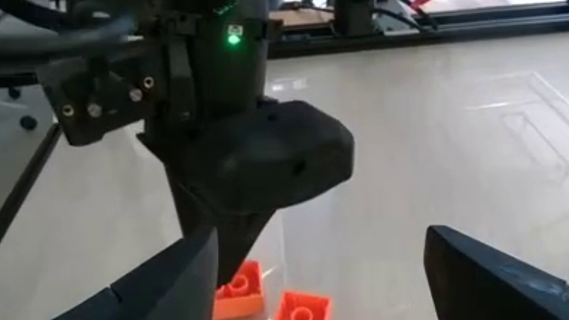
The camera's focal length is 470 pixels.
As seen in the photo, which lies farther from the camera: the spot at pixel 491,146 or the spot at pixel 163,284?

the spot at pixel 491,146

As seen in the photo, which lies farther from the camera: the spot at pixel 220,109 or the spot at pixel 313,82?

the spot at pixel 313,82

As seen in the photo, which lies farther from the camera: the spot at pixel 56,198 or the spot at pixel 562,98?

the spot at pixel 562,98

